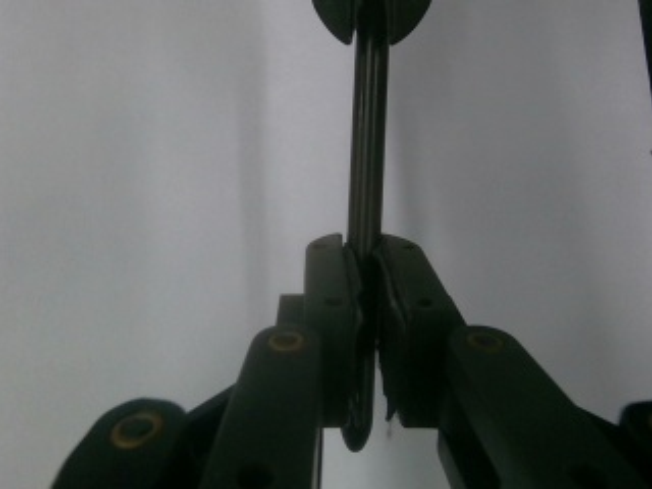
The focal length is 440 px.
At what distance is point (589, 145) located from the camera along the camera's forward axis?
0.165 m

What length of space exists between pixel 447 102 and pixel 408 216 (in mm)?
48

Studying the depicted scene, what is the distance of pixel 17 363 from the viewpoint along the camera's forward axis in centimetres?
16.2

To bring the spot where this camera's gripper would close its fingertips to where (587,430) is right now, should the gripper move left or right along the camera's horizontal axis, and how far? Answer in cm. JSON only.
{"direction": "right", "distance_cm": 2.4}

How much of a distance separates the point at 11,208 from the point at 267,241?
0.341ft

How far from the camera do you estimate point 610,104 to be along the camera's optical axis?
16.7 cm

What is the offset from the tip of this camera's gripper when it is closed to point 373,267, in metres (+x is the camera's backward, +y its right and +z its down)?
(0.016, 0.003, -0.002)

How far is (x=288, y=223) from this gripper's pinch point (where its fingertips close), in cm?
5.9

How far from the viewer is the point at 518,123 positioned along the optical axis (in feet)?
0.551

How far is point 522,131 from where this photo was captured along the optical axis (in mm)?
167

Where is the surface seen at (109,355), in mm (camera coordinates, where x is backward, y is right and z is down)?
(-161, -80, 41)

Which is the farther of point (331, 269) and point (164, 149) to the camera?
point (164, 149)

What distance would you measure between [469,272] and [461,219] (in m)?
0.020

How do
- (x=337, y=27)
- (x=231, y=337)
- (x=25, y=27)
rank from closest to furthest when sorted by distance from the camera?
(x=337, y=27) < (x=231, y=337) < (x=25, y=27)

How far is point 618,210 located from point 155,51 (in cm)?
18.9

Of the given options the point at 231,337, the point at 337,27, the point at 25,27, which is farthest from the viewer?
the point at 25,27

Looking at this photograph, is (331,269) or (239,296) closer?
(331,269)

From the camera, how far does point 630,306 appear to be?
0.510 feet

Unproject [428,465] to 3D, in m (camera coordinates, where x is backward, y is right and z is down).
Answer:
(-0.150, 0.035, 0.075)

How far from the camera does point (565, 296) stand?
0.515ft

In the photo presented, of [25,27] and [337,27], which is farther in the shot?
[25,27]

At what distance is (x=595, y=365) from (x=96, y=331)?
0.586ft

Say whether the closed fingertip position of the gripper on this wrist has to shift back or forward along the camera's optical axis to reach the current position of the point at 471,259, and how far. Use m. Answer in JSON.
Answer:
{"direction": "forward", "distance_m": 0.047}

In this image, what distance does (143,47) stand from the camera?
181mm

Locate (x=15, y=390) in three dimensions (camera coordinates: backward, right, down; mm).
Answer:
(-160, -115, 54)

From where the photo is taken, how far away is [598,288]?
0.515ft
